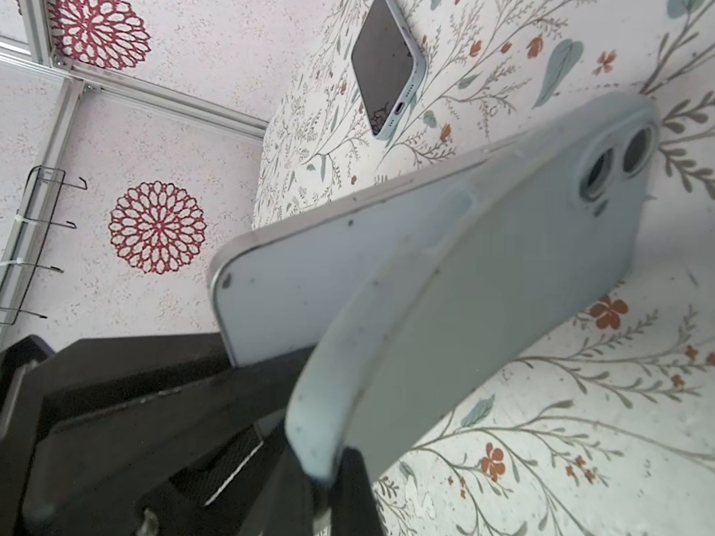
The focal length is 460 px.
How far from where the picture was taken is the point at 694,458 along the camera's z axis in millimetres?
157

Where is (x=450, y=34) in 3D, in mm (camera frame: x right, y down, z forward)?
(67, -161, 321)

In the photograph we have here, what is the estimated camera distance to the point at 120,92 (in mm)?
818

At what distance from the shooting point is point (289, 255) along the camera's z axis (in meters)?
0.114

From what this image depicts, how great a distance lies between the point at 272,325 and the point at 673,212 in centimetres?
14.8

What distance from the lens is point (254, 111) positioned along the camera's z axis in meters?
0.903

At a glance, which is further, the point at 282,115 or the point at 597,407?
the point at 282,115

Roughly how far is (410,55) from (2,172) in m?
0.735

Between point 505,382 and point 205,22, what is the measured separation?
712 mm

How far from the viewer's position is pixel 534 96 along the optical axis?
238 mm

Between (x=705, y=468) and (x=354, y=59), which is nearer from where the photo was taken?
(x=705, y=468)

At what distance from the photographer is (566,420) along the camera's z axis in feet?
0.650

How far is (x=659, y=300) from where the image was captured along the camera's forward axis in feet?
0.561

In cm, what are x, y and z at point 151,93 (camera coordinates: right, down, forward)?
(-40.7, -32.3, 83.8)

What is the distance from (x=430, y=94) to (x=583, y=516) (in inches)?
10.07

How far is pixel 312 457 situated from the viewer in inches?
3.21

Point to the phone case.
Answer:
(487, 301)

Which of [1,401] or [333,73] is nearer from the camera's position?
[1,401]
